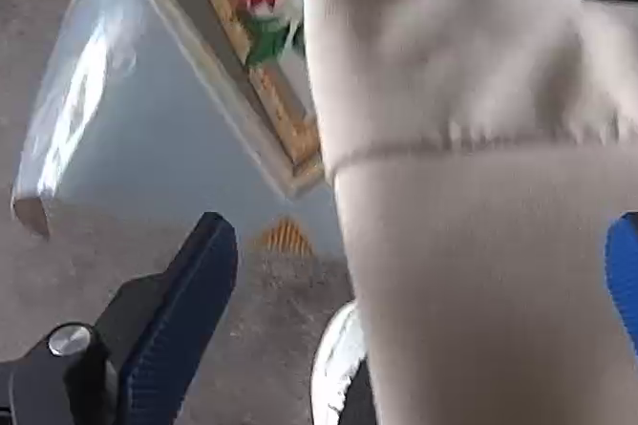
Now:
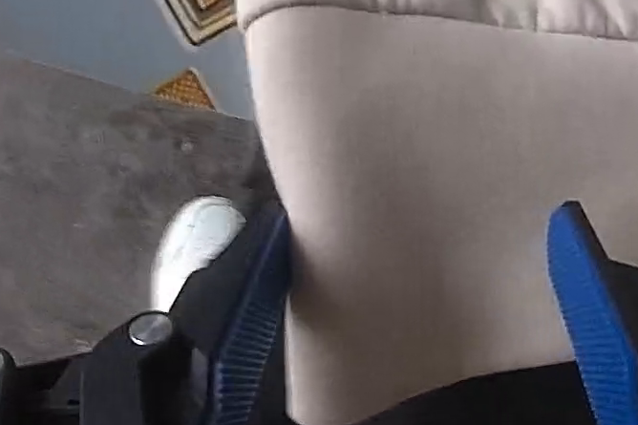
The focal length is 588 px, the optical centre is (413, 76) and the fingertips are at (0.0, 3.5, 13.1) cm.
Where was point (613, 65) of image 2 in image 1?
out of view
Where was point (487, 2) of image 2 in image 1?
[565, 122]
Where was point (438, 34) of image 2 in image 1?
[516, 165]
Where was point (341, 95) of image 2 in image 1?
[421, 241]
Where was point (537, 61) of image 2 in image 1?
[619, 172]
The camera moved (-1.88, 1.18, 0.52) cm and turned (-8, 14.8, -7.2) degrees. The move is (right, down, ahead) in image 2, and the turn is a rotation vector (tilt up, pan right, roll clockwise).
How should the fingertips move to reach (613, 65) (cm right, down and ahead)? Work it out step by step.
Same point in image 1: out of view, so can't triangulate
Depth ≈ 14.7 cm
Right of the camera ≈ 5.2 cm
Down from the camera ≈ -0.3 cm
From the fingertips = (right, down, depth) - fingertips = (5.2, -0.3, 14.7) - (0.0, 3.5, 13.1) = (5.2, -3.8, 1.6) cm
If I closed now, would that point be between the fingertips? no
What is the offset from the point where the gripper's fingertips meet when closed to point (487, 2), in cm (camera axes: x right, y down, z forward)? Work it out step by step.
Same point in image 1: (565, 122)
Lens distortion: small
With the camera's turn undone = (565, 122) rotated by (8, -14.8, 7.2) degrees = (408, 48)
Parallax in x = 408 - 487 = -79 px
Pixels from centre = 408 - 413 = -5 px
Depth = (focal length × move right - pixels from centre × move ahead) / parallax = (588 × (-1.88) - (-5) × 0.52) / (-79) = (-1105.44 - (-2.6)) / (-79) = -1102.84 / (-79) = 14.0 cm
Right of the camera = (x - centre x) × depth / focal length = (487 - 413) × 14.0 / 588 = 1.8 cm
Down from the camera = (y - centre y) × depth / focal length = (2 - 76) × 14.0 / 588 = -1.8 cm
From the fingertips = (right, down, depth) - fingertips = (1.8, -1.8, 14.0) - (0.0, 3.5, 13.1) = (1.8, -5.3, 0.9) cm
If I closed now, would that point be between the fingertips? no
